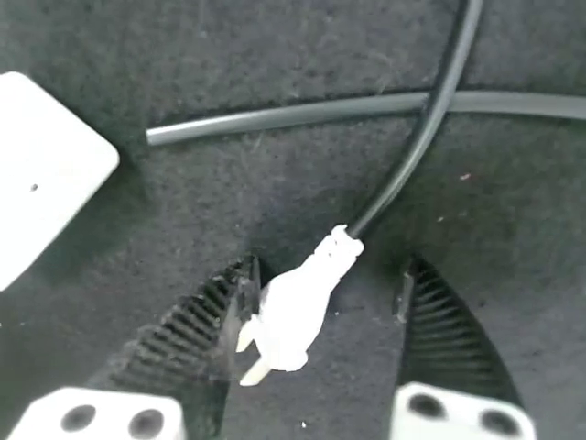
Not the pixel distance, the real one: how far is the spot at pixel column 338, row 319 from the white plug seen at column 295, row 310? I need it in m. Measured in 3D, the distance from the spot at pixel column 338, row 319 to the white plug seen at column 295, row 310 is 0.022 m.
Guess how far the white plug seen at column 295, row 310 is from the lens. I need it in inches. Along the camera's viewing axis, the white plug seen at column 295, row 310 is 4.4 in out.
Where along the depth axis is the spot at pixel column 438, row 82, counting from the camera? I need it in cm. Relative to the camera, the spot at pixel column 438, row 82 sits at a depth of 9.3 cm.
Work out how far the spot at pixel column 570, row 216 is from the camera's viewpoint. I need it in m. The spot at pixel column 570, row 216 appears at a camera distance of 0.108 m.
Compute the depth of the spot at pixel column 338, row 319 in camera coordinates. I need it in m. Looking through the camera, the spot at pixel column 338, row 319 is about 0.127 m away.
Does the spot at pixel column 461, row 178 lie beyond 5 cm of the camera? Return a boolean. true
